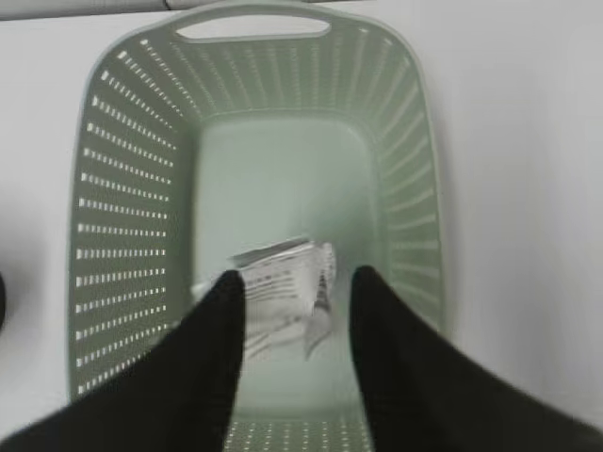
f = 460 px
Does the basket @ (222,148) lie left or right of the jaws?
Looks like left.
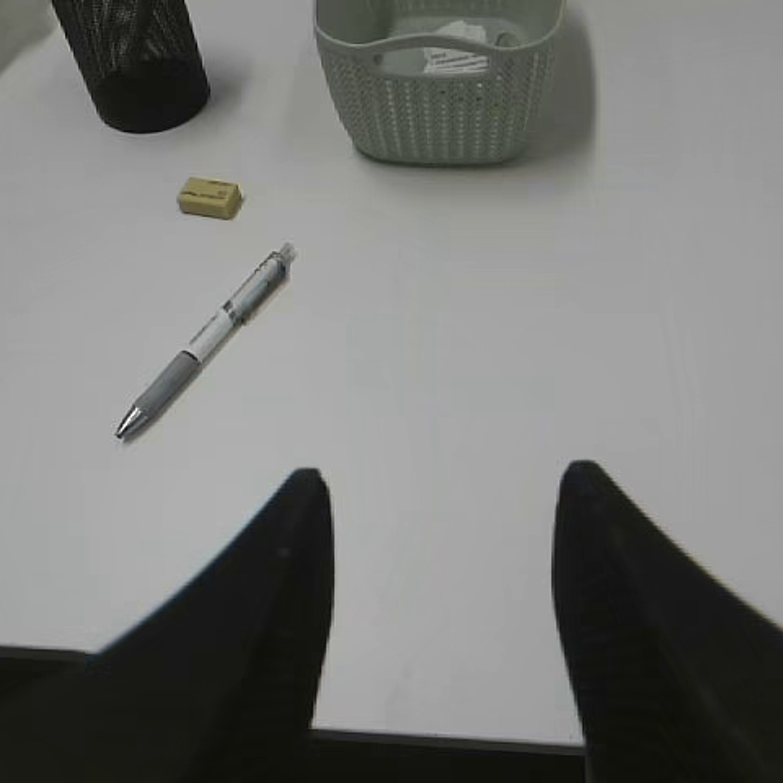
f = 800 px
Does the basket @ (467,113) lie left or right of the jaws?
Looks like right.
